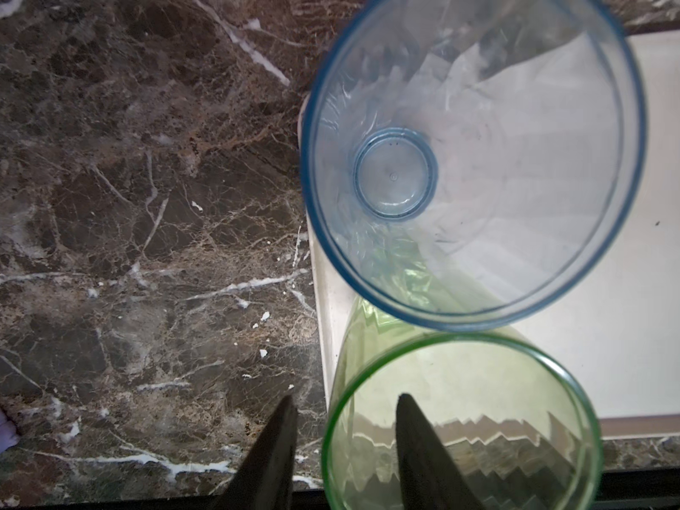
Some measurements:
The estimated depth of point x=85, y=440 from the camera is 268 mm.
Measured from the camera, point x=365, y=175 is 204 mm away.
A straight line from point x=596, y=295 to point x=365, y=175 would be 194 mm long.
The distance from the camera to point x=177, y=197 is 218 mm.
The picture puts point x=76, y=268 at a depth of 234 mm.
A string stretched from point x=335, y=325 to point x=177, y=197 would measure 152 mm.
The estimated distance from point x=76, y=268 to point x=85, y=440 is 153 mm.
